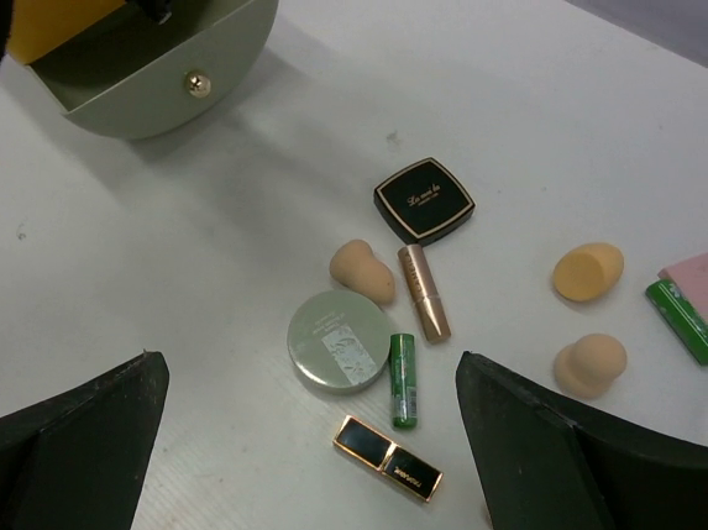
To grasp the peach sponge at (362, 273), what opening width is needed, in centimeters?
3 cm

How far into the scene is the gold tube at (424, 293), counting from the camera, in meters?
0.37 m

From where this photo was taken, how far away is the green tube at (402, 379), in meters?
0.35 m

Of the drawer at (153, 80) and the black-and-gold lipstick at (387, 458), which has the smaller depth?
The black-and-gold lipstick

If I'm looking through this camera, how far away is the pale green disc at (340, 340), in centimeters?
35 cm

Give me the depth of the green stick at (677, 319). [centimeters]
36 cm

